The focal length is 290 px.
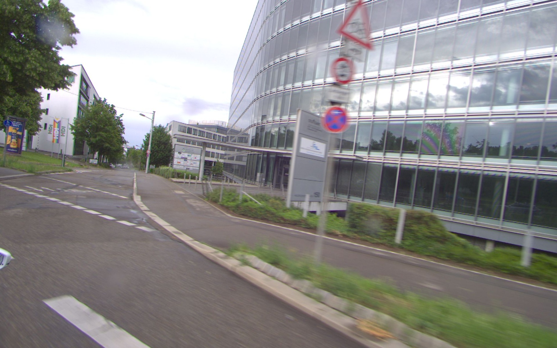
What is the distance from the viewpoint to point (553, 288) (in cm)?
561

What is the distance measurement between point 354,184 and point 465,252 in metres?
19.9

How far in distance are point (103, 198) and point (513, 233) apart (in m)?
23.6

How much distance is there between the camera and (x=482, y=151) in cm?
2484

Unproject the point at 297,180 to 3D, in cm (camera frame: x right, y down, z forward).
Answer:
(83, -5, 1323)

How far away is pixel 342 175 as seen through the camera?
27.2m

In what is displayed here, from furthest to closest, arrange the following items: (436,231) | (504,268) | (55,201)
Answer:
(55,201) → (436,231) → (504,268)

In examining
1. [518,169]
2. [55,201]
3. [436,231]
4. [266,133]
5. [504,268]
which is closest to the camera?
[504,268]

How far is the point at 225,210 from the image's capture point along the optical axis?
421 inches

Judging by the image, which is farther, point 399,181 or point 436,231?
point 399,181

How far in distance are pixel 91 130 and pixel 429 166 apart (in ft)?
205

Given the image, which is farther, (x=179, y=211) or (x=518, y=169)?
(x=518, y=169)

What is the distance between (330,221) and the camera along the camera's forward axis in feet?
32.1

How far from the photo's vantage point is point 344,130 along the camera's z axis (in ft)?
14.4

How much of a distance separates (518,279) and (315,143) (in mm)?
9361

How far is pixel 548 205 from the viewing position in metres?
17.8

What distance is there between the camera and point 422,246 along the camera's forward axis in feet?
23.3

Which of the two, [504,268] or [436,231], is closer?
[504,268]

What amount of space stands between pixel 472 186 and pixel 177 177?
26.5m

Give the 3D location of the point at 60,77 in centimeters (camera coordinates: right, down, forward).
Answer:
(-1045, -477, 1363)

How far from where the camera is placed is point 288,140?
38903mm

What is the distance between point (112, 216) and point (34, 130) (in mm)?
67194

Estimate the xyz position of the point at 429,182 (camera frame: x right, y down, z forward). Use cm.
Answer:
(1169, 8, 2230)
